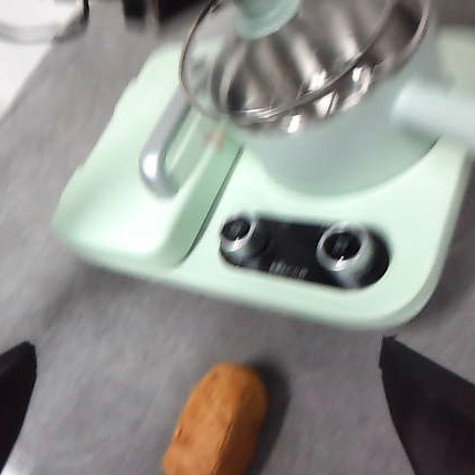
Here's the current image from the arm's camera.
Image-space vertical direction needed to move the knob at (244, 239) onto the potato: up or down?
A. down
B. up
A

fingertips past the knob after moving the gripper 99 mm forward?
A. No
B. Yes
A

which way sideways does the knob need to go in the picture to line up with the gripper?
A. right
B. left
B

